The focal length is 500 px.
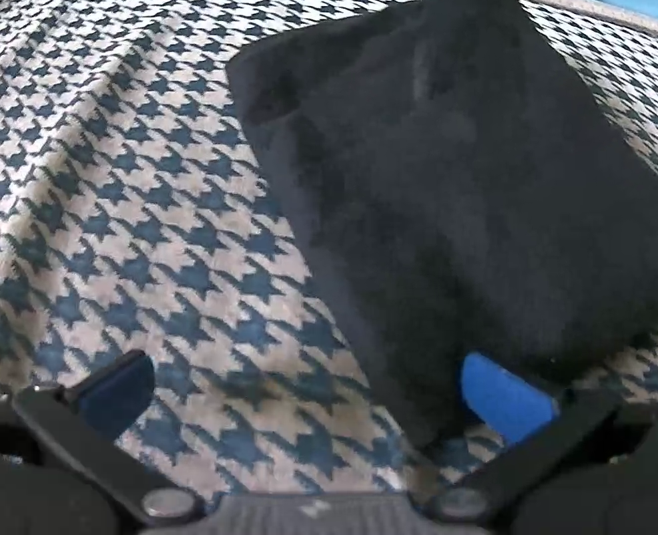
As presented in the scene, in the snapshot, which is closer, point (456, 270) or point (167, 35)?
point (456, 270)

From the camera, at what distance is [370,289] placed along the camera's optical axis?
176 mm

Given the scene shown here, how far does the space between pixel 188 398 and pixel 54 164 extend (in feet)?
0.455

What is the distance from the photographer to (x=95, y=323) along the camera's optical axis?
172 millimetres

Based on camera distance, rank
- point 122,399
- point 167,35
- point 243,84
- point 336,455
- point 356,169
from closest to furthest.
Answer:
1. point 122,399
2. point 336,455
3. point 356,169
4. point 243,84
5. point 167,35

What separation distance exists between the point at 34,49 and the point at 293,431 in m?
0.322

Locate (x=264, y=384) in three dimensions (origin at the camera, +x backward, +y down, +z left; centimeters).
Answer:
(-16.5, 4.0, 2.2)

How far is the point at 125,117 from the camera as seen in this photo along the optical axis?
0.249 metres

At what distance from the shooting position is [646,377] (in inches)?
6.88

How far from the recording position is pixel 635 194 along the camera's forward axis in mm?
201

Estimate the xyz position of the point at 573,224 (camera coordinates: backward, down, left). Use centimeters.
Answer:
(-18.9, -1.7, -10.2)

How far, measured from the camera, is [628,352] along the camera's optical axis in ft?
0.599

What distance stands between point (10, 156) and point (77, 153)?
5.0 cm

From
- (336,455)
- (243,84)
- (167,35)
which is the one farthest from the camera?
(167,35)

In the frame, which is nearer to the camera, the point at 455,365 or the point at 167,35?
the point at 455,365

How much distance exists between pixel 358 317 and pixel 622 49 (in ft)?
1.234

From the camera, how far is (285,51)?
0.767 ft

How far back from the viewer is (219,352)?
17.2 centimetres

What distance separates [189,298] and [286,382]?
0.051 metres

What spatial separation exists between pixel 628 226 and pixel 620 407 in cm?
13.6

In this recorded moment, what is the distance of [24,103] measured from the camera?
0.257 metres

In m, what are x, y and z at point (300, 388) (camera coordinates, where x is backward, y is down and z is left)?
(-0.165, 0.041, 0.009)

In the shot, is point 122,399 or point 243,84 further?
point 243,84
